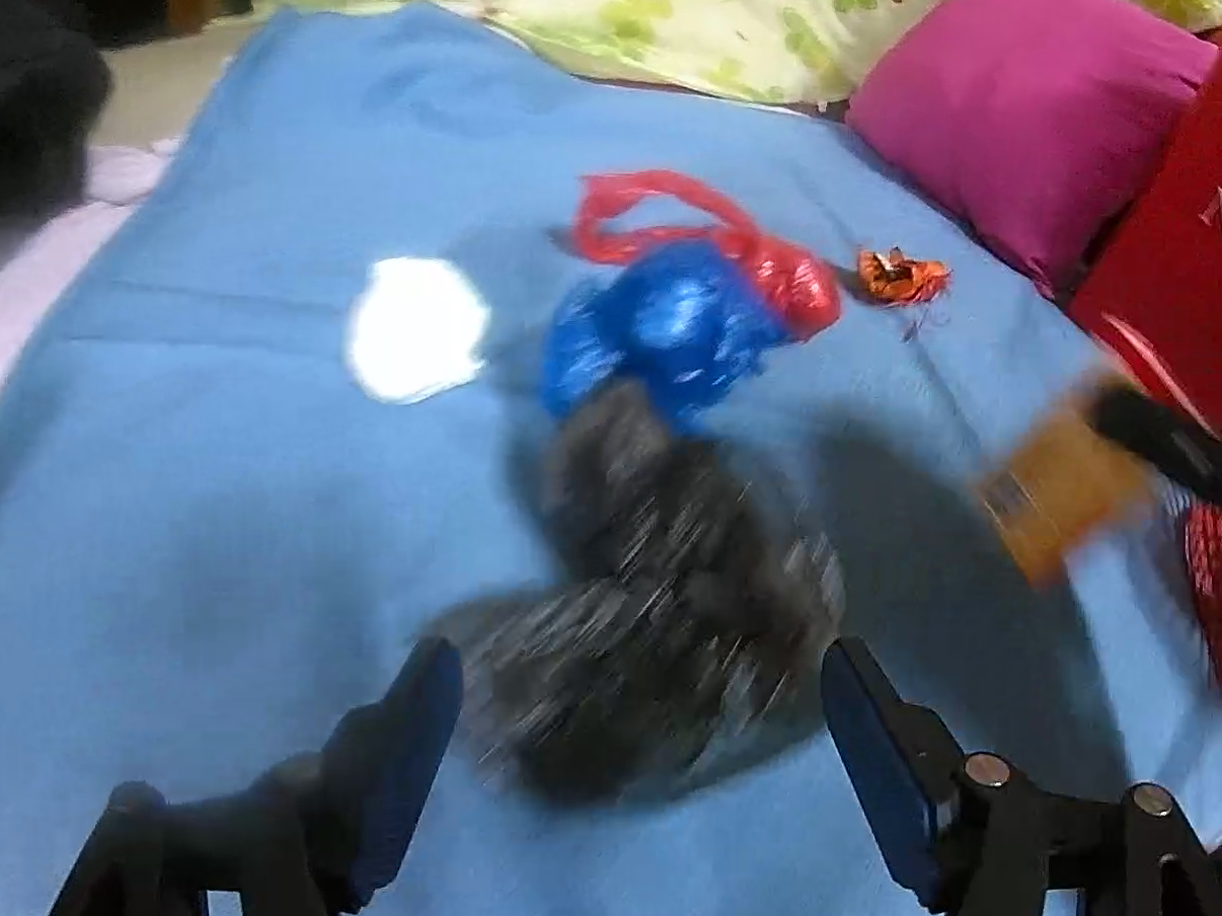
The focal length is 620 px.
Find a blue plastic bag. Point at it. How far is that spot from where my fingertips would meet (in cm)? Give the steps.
Where the fingertips would meet: at (635, 647), depth ~ 13.1 cm
Blue plastic bag: at (680, 322), depth ~ 21.9 cm
Forward = object depth - fingertip depth = 21.9 - 13.1 = 8.8 cm
Right of the fingertips ~ 1.6 cm
Down from the fingertips ~ -9.4 cm
Distance = sqrt(forward**2 + right**2 + down**2) = sqrt(8.8**2 + 1.6**2 + (-9.4)**2) = 13.0 cm
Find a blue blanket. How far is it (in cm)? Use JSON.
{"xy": [191, 551], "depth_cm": 18.2}
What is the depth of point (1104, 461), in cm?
16.5
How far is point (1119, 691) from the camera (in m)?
0.206
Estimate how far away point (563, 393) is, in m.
0.224
